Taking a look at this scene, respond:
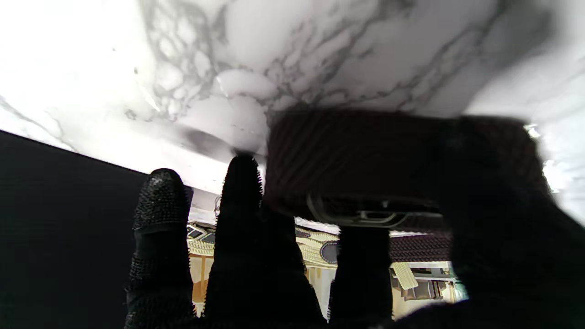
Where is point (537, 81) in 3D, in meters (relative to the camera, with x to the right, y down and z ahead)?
(0.082, -0.028, 0.080)

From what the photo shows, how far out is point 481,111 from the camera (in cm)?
9.6

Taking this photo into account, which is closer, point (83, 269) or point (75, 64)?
point (75, 64)

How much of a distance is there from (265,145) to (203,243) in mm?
289

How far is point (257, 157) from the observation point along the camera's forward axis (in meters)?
0.142

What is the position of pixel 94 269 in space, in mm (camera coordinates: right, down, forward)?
(-107, 57, 137)

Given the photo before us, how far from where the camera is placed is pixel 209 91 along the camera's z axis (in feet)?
0.308

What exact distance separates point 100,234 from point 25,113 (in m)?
0.072

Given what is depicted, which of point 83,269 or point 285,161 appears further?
point 83,269

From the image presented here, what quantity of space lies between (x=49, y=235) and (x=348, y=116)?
0.159m

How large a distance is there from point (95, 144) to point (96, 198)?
3.2cm

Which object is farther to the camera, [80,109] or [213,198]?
[213,198]

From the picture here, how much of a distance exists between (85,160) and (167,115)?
80 millimetres

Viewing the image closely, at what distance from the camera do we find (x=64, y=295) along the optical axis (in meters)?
0.126

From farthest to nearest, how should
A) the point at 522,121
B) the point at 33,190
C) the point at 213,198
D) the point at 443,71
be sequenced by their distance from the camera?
the point at 213,198 → the point at 33,190 → the point at 522,121 → the point at 443,71

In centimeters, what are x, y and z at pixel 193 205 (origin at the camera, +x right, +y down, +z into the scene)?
(-9.4, 3.9, 25.1)

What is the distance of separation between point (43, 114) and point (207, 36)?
100 mm

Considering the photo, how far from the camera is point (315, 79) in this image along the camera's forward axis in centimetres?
8.5

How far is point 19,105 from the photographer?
0.354ft

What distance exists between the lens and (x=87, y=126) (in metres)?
0.121

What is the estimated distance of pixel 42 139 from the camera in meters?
0.135

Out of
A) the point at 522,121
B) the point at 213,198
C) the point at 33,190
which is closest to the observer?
the point at 522,121

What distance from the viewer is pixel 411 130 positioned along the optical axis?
0.092 metres
